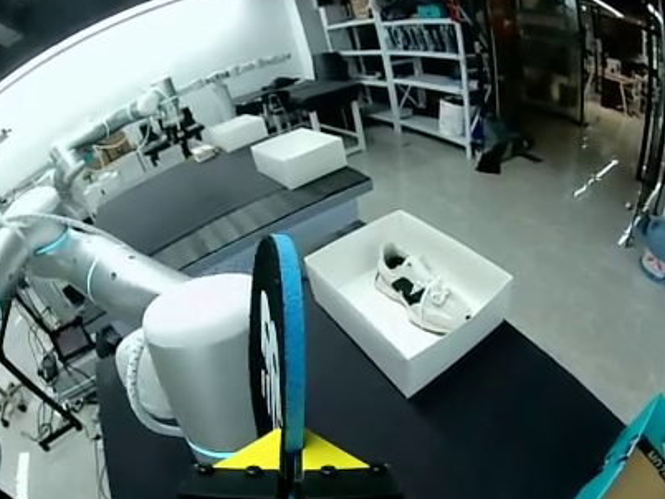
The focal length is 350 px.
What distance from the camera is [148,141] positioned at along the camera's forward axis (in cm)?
338.3

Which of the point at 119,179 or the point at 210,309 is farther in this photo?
the point at 119,179

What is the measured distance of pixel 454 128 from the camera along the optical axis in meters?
3.36

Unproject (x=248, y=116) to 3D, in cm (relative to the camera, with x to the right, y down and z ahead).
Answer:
(-57.8, -99.1, 236.3)

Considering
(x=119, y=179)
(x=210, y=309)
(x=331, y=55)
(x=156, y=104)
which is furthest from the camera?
(x=331, y=55)

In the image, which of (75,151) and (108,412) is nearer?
(108,412)

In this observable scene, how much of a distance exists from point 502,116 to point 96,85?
4.57m

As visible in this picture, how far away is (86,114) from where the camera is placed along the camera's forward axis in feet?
10.74

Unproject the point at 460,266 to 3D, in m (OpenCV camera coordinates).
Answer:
(0.301, 0.033, 0.778)

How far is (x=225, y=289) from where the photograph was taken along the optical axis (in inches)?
8.76

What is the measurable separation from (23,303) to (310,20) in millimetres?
4695

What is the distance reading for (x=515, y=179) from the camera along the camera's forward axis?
285.7cm

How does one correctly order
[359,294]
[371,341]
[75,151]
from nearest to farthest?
[371,341] < [359,294] < [75,151]

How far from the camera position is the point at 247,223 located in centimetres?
132.2

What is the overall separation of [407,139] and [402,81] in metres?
0.70

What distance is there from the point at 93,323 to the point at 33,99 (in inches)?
153.29

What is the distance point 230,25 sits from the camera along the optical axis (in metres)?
3.79

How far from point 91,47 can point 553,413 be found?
500.5cm

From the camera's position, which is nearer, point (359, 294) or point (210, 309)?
point (210, 309)

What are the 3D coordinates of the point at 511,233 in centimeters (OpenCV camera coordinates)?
(127.1, -15.1, 223.5)

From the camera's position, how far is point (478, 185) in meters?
2.83

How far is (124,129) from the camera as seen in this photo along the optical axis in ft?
11.36

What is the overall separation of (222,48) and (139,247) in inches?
145.25
